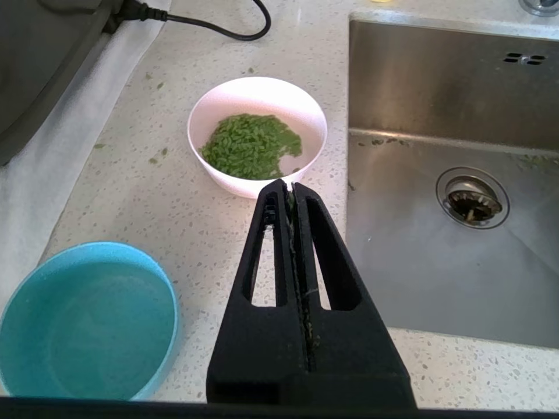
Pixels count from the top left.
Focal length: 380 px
Operator: distance from camera to the sink at <485, 192> (centimetres)? Return JSON.
Robot: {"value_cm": 50.8}
Operator: camera to the blue bowl at <86, 322> distance pls
In centimetres, please. Return JSON.
Robot: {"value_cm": 26.1}
Operator: Estimate depth: pixel <208, 279>. In centimetres, please. Return JSON.
Robot: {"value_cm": 28.4}
Operator: Find the distance between pixel <99, 127> and the camera. In centimetres, please. Return JSON.
Robot: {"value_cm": 34.7}
Operator: Find the distance between pixel <252, 173> and the camera. In centimetres, please. Return JSON.
Robot: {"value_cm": 32.6}
Operator: Tell me how far it is between the sink at <485, 192> and pixel <34, 386>. In centimetres, please. Return JSON.
Robot: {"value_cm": 52.7}
